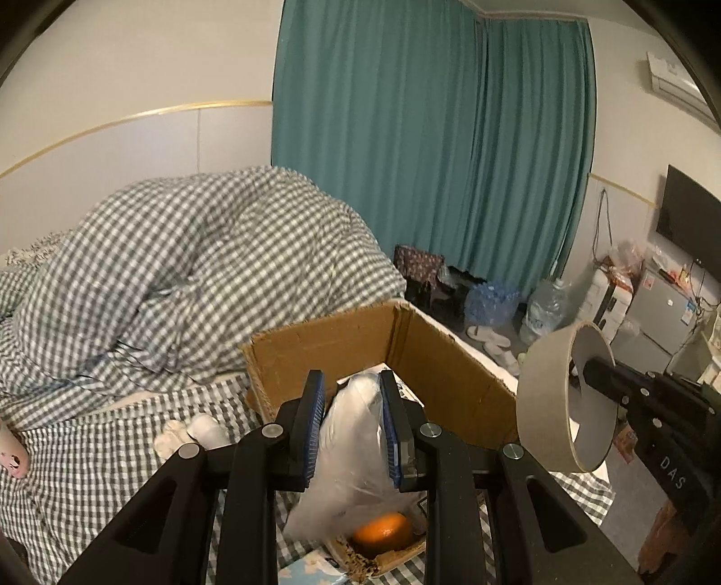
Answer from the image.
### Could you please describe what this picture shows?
It shows a bedroom where black grippers are working over a bed with checked bedding and an open cardboard box, with curtains, a wall-mounted screen and some clutter in the background.

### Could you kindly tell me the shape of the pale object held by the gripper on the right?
It is a hollow ring, like a short, wide cylinder.

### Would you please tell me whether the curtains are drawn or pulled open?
The curtains are drawn closed.

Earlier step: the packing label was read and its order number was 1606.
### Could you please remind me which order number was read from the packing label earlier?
Order number 1606.

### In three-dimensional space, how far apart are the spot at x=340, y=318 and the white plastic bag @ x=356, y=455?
That's roughly 0.259 meters.

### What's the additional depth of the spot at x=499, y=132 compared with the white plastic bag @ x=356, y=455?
It's 1.468 meters deeper.

